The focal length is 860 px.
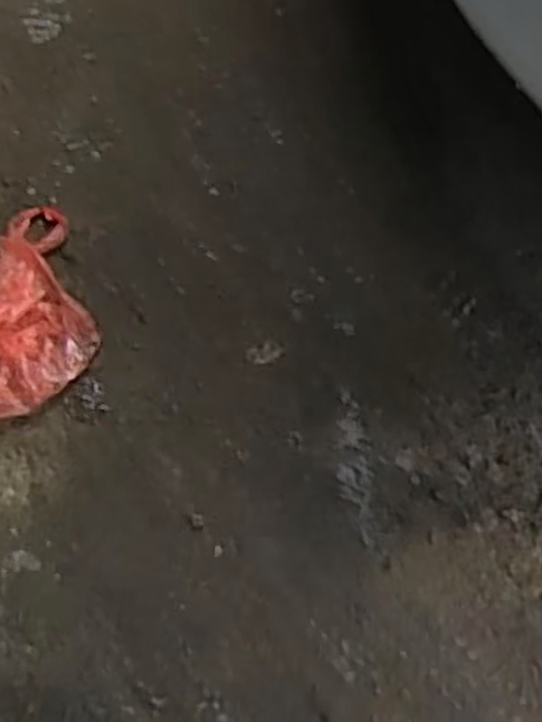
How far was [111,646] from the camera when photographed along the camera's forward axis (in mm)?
506

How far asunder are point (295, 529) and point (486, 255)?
29.3cm

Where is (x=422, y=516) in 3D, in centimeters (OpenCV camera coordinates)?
(10.0, 10.3, 57.7)

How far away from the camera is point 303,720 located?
0.49 m

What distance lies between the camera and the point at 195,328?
64.1cm

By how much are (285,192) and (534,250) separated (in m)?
0.21

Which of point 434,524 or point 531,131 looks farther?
point 531,131

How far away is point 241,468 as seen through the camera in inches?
22.88

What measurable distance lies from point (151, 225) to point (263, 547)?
279mm

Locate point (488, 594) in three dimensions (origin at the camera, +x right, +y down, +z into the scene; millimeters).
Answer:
(136, 146, 553)

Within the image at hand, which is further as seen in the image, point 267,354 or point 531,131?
point 531,131

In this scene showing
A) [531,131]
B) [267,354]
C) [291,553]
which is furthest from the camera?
[531,131]

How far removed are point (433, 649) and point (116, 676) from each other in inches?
7.43

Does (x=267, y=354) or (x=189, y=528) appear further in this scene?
(x=267, y=354)

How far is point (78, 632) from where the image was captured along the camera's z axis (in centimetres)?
50.8

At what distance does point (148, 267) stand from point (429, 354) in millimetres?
223

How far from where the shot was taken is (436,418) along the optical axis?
0.62 metres

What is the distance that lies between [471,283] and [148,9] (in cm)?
42.8

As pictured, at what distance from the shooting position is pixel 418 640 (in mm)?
530

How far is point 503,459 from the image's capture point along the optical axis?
61.1 centimetres

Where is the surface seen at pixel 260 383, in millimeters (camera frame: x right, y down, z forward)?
(-7, 16, 619)

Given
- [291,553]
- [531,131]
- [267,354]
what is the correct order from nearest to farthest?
[291,553] → [267,354] → [531,131]

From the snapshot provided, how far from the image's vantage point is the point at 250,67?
79.8cm
